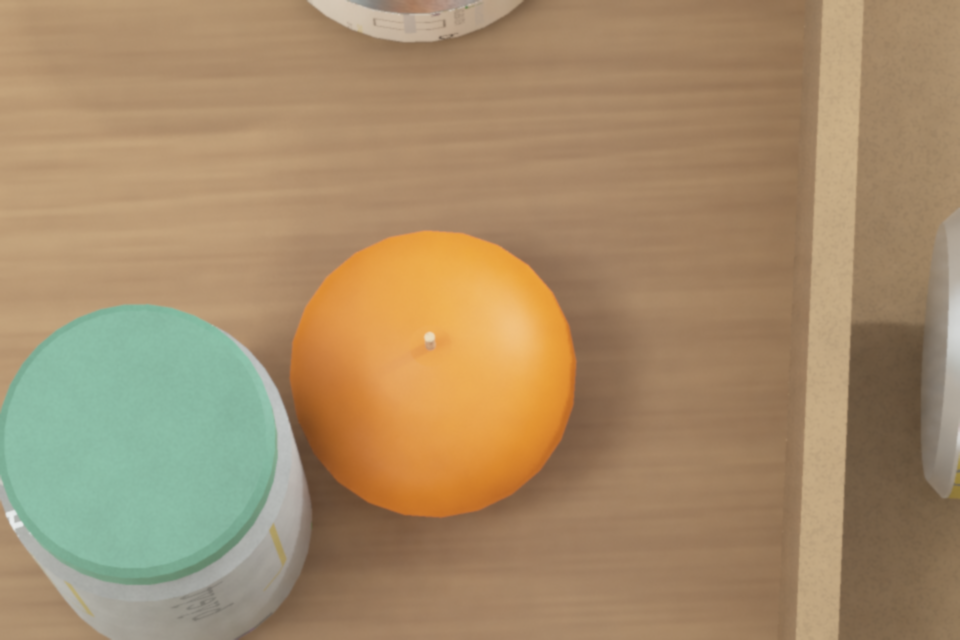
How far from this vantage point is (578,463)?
1.038m

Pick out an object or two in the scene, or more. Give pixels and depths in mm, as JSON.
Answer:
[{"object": "jar", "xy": [155, 476], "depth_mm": 916}]

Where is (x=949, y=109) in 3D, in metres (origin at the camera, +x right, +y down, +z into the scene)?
(0.126, -0.057, 1.055)

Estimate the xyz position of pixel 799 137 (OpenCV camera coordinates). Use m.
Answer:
(0.086, -0.049, 1.056)

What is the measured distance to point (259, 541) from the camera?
0.932m

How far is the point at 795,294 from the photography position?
3.392 feet

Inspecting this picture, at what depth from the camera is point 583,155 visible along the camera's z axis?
1.056m

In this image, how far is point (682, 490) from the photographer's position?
1036 millimetres

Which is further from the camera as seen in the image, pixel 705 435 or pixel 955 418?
pixel 705 435

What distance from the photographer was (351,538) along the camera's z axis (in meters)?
1.034

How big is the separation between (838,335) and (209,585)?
16.8 centimetres

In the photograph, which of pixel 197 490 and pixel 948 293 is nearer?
pixel 197 490

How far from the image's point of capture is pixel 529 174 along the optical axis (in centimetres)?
105.5

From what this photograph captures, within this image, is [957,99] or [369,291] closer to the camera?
[369,291]

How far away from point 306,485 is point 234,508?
103mm

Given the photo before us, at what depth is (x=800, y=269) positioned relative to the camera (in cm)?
101.8

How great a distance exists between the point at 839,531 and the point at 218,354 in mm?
159

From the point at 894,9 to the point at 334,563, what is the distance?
0.698ft
